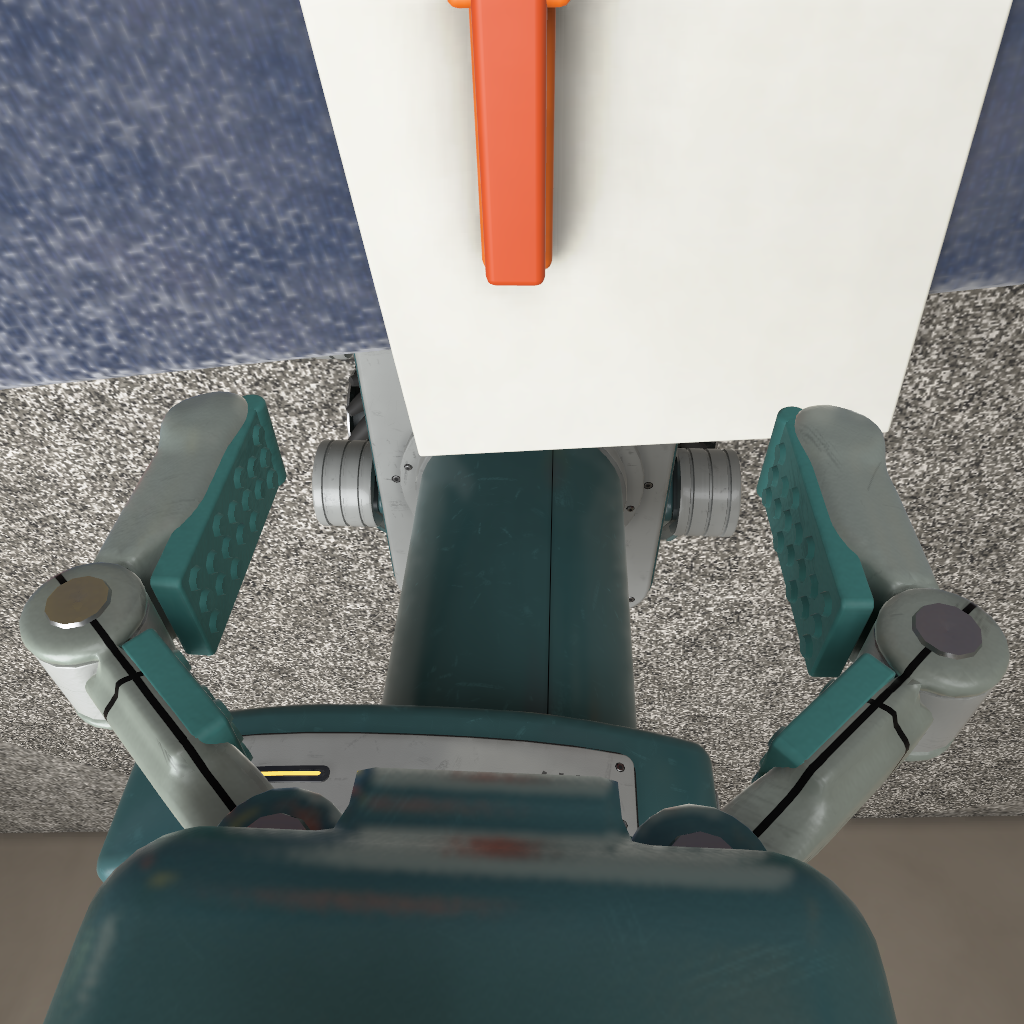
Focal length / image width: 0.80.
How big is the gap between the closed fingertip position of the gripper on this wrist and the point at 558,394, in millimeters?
188

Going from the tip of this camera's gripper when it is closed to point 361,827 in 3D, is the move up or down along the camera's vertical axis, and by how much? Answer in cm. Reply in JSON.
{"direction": "down", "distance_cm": 3.5}

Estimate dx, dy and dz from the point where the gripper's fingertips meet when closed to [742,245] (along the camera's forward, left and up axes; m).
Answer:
(0.138, -0.071, 0.072)

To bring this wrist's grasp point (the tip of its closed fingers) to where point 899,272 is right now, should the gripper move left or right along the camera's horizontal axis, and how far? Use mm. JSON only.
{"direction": "right", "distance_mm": 122}

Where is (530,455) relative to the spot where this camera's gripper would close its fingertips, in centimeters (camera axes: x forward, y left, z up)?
(48.9, -1.3, 3.1)

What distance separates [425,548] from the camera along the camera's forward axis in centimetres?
58.4

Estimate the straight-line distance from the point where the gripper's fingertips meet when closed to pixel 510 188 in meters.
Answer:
0.13

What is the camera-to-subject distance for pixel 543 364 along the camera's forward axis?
294mm

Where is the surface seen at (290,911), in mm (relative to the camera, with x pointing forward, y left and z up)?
(55, 15, -27)

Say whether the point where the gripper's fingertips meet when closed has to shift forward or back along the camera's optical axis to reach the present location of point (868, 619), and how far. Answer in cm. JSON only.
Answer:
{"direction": "back", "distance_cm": 2.4}

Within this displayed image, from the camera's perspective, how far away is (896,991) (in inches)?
76.50

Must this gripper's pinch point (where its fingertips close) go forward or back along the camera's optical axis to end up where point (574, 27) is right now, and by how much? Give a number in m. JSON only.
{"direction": "forward", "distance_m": 0.096}

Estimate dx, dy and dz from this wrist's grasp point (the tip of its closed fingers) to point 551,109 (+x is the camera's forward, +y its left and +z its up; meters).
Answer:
(0.104, -0.010, 0.098)

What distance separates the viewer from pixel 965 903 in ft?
6.71

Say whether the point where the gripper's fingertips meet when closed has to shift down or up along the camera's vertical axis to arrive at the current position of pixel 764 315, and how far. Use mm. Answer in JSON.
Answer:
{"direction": "up", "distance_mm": 55}

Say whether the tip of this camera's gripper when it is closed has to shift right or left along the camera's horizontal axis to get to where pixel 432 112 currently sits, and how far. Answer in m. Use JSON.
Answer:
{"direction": "left", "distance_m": 0.023}

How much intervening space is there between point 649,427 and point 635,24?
138 mm

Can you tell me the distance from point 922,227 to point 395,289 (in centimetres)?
16.5

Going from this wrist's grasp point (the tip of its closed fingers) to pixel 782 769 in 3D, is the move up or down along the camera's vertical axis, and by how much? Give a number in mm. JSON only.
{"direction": "down", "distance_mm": 35}

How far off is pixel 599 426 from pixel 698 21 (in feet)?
0.46
